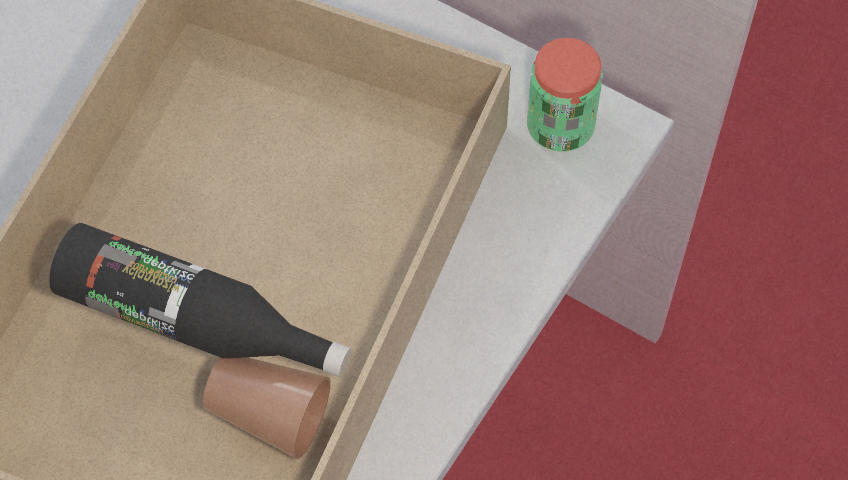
distance camera to the cup seen at (x=268, y=401)	5 feet
the bottle seen at (x=181, y=301) depth (from camera)	5 feet
sensor-to-jar seen at (x=564, y=94) distance	5 feet
point (x=441, y=109) camera distance	6 feet
distance from camera to point (x=826, y=330)	9 feet
measured depth of point (x=377, y=456)	5 feet
